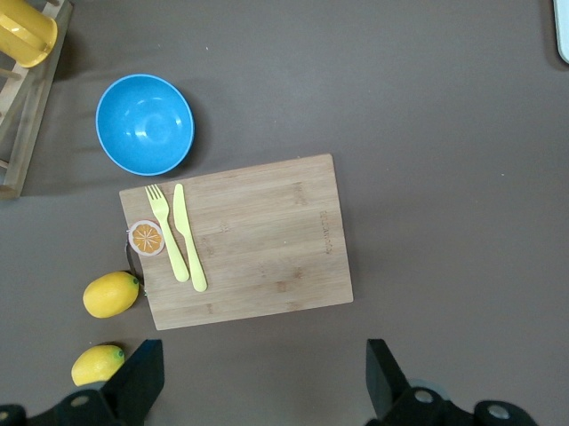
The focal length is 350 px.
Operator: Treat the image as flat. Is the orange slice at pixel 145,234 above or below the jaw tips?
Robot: Above.
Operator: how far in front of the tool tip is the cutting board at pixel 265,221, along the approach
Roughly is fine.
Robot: 37 cm.
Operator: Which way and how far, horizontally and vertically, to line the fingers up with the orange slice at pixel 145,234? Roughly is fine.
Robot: Left: 21 cm, up: 0 cm.
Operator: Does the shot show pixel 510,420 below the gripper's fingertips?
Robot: Yes.
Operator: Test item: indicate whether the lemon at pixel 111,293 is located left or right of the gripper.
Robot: Left.
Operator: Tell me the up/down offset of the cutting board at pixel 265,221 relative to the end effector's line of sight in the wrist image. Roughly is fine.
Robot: Up: 2 cm.
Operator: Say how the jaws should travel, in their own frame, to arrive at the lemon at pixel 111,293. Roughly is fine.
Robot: Left: 26 cm, down: 8 cm, forward: 35 cm.
